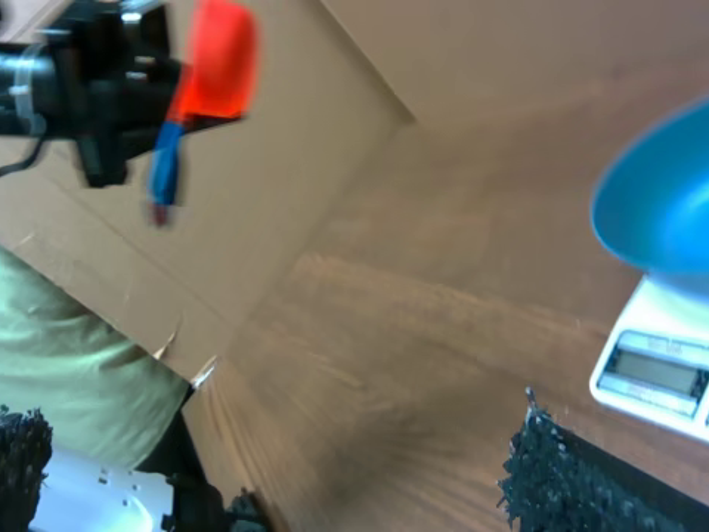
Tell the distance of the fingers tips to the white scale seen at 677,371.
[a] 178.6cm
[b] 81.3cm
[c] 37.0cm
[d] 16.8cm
[c]

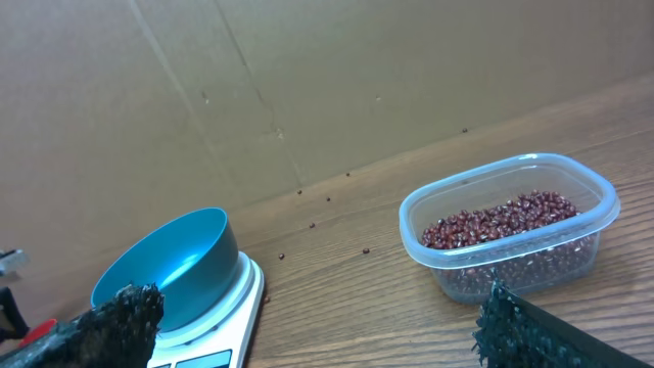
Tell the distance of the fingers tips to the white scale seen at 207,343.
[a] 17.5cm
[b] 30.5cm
[b]

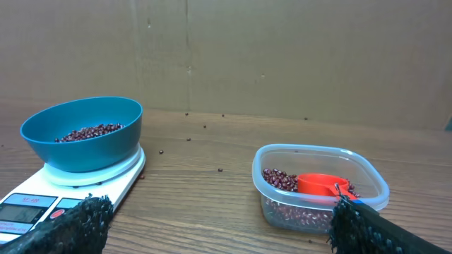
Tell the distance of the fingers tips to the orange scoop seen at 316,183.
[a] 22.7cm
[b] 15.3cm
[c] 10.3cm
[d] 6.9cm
[a]

